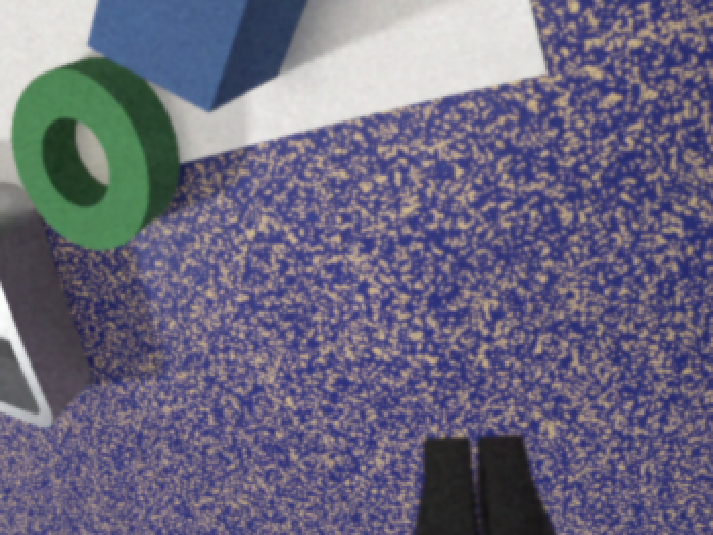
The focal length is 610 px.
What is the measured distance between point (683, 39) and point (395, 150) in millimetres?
88

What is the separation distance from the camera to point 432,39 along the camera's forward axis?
0.515 ft

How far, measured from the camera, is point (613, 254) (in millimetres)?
173

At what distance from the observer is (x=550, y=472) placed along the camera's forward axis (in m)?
0.224

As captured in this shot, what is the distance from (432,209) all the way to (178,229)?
9.3 centimetres

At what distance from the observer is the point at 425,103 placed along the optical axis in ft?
0.548

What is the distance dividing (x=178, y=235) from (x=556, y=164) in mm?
134

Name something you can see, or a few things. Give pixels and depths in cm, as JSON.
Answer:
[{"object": "tray", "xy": [11, 278], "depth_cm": 22.3}]

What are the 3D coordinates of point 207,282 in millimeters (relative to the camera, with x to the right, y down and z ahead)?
(-55, 6, 224)

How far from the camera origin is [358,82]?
16.9 cm

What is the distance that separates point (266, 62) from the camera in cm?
15.9

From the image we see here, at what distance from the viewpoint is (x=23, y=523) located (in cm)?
41.8

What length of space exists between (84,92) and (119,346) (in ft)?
0.401

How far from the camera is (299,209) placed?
0.197 metres

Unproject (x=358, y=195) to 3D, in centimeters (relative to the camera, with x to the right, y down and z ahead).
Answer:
(0.1, -2.2, 18.8)
